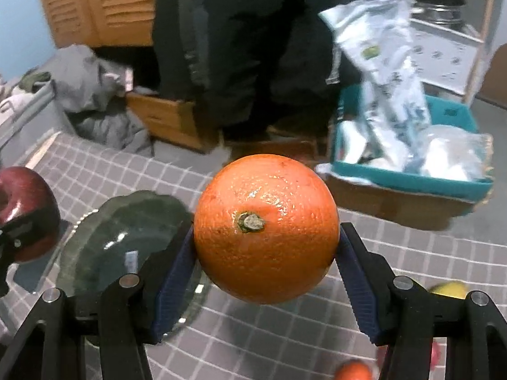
distance camera to the apple at 30,196 (millimetres): 129
width of the large orange at 266,217 (millimetres): 55
range the teal box at 444,110 to the apple at 30,196 (millimetres): 795
camera-to-teal box distance (millimetres): 611
